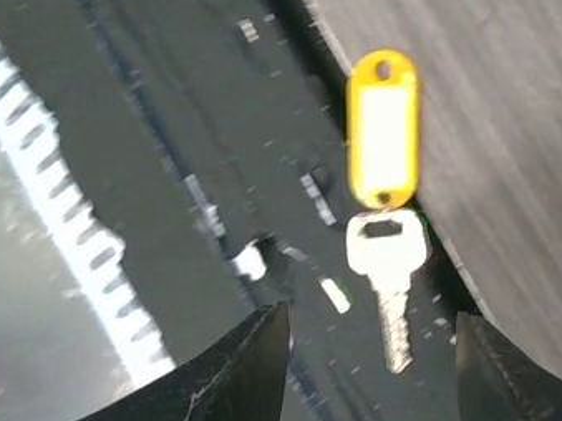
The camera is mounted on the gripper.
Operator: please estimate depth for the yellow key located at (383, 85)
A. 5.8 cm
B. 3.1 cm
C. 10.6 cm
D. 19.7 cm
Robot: D
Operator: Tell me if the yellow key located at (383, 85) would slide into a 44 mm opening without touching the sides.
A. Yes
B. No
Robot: A
